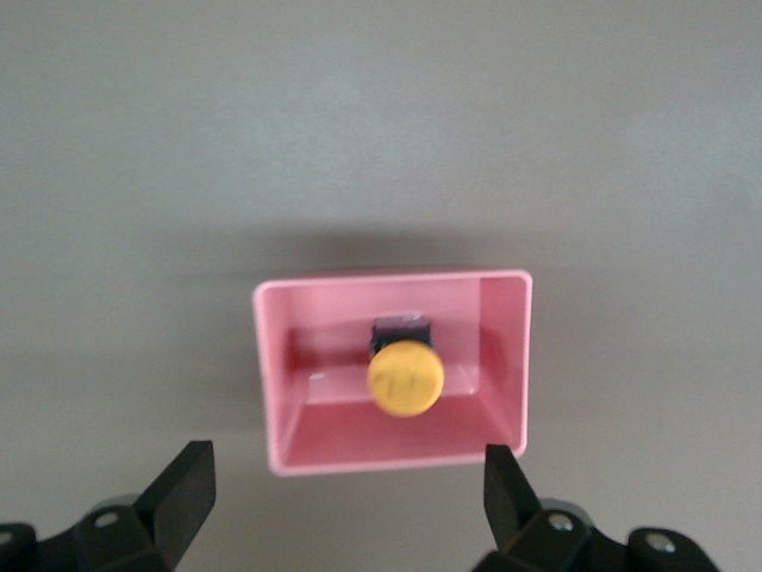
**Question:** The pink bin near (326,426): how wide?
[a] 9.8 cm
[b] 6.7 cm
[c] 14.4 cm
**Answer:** [c]

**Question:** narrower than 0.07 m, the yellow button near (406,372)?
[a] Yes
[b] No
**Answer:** [a]

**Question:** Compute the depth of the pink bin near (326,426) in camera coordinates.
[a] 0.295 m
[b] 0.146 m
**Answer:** [a]

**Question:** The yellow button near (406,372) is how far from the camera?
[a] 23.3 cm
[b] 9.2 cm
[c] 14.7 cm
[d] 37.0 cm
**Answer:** [a]

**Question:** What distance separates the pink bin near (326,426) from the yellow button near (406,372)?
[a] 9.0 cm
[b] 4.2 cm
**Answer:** [a]

